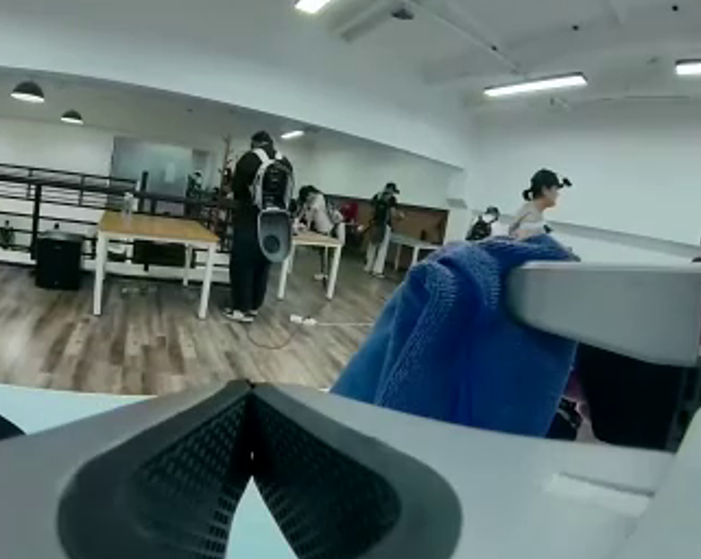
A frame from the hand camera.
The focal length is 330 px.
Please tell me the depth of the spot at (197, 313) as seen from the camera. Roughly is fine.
approximately 2.7 m
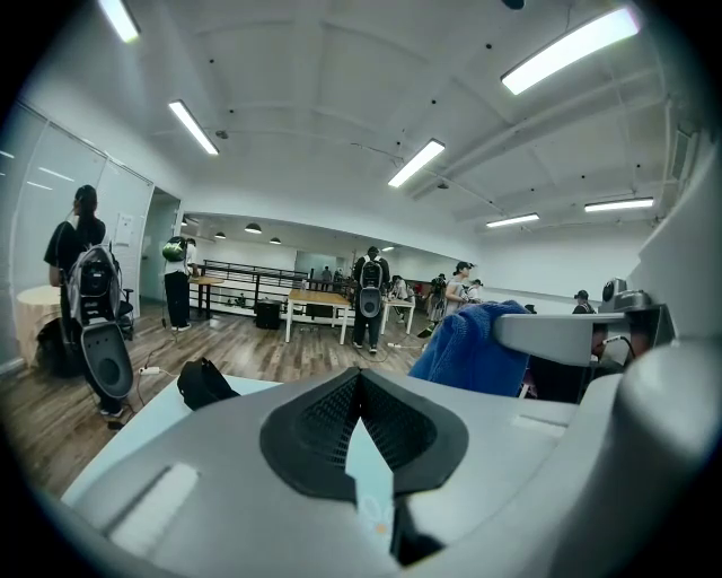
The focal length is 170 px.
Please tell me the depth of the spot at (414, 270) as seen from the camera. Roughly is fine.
approximately 5.6 m
